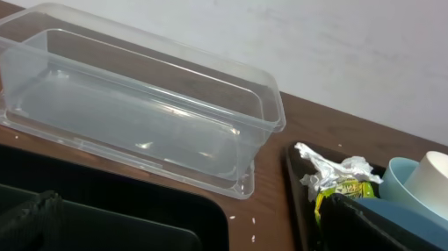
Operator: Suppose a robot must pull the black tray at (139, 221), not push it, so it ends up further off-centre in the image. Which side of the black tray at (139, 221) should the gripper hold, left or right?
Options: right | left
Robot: left
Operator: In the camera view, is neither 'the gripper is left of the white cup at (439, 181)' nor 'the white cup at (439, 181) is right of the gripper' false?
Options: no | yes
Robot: yes
